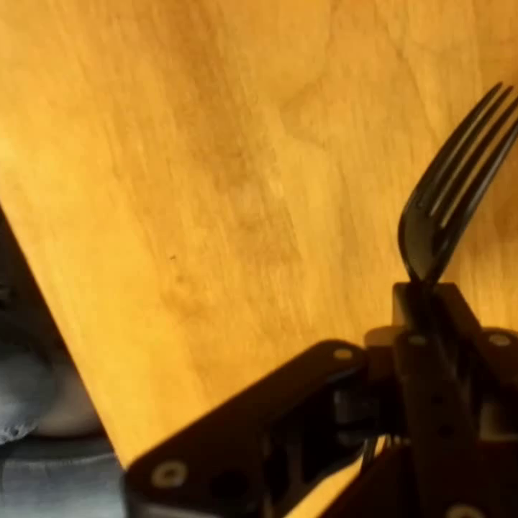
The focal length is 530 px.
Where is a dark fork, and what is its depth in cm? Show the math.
Location: (421, 241)
Opposite edges: (407, 270), (510, 85)
Size in the image = sqrt((510 - 407)**2 + (270 - 85)**2) = 212 px
True size ~ 6.6 cm
Distance from the camera = focal length * true size / size in the image = 530 * 6.6 / 212 = 16.5 cm
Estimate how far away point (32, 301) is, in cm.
92.5
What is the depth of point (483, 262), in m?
0.195
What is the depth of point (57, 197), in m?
0.241
